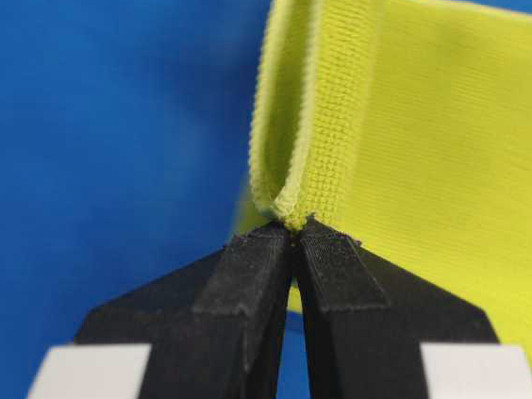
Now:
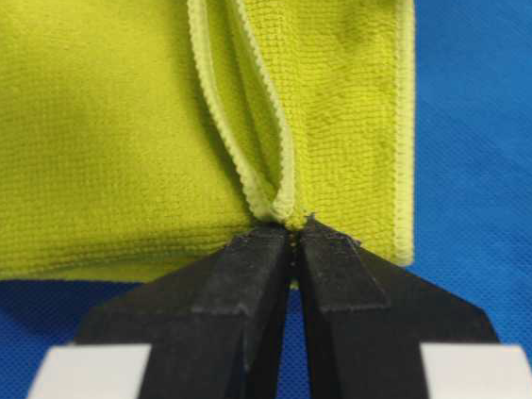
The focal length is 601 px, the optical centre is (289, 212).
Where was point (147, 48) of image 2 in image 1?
out of view
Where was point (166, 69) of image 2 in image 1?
out of view
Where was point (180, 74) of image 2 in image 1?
out of view
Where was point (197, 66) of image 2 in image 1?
out of view
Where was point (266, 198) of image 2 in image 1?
moved
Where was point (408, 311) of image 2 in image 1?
on the gripper
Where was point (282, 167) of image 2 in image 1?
moved
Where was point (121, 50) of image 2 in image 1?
out of view
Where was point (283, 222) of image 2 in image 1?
moved
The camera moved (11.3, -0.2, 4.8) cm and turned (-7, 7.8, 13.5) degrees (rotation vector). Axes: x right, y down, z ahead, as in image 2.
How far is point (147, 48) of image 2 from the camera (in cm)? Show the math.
In image 1: out of view, so can't triangulate
Depth ≈ 16.5 cm
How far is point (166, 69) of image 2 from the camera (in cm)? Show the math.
In image 1: out of view, so can't triangulate
Depth ≈ 16.4 cm
